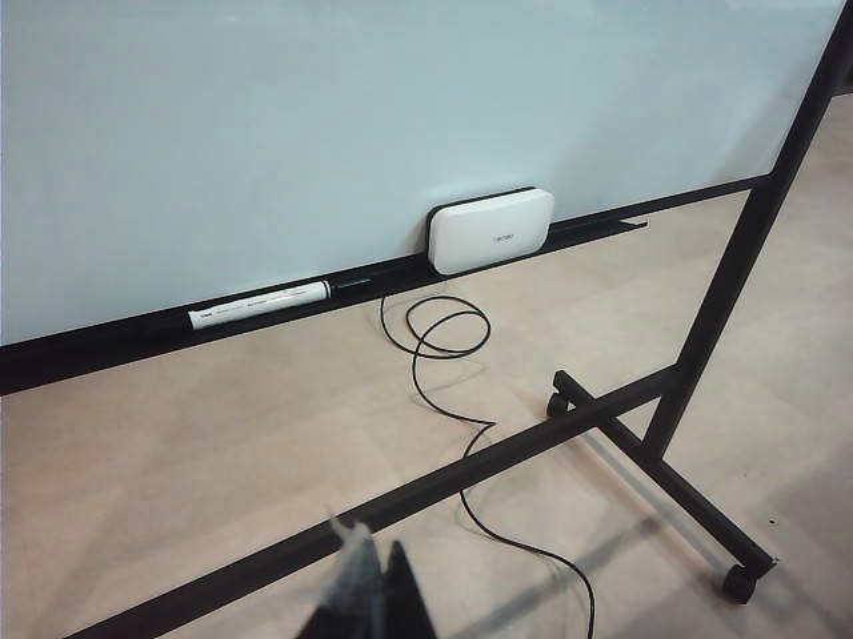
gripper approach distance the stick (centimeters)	34.8
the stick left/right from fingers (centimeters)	13.0 to the left
